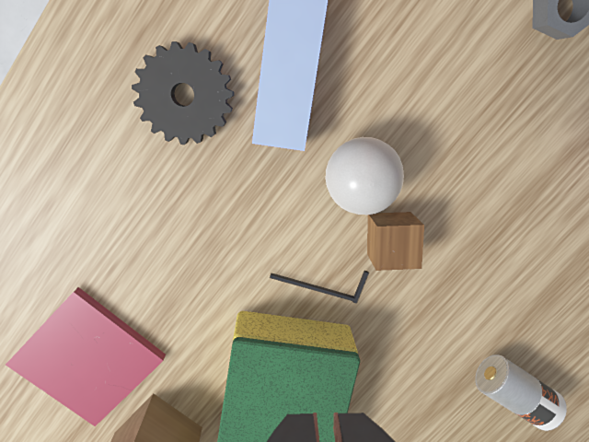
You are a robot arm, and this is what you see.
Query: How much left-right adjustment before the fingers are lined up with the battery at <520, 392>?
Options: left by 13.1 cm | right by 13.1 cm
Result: right by 13.1 cm
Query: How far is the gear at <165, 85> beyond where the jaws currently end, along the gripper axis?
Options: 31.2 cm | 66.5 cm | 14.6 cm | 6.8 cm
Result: 14.6 cm
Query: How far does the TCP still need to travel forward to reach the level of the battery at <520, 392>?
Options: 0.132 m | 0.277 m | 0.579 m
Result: 0.132 m
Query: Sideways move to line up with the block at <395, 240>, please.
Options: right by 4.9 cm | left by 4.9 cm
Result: right by 4.9 cm
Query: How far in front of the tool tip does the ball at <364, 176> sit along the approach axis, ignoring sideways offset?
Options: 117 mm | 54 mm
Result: 117 mm
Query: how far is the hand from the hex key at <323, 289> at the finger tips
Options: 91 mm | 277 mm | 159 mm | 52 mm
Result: 159 mm
